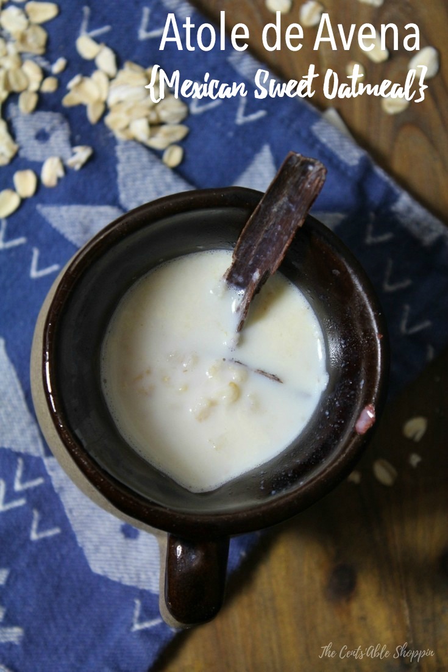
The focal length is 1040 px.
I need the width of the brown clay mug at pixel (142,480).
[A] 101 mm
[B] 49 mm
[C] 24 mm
[A]
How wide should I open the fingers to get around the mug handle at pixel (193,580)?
17 mm
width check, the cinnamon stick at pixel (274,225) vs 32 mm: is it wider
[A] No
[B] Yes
[A]
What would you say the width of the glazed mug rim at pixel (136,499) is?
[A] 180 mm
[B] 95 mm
[B]
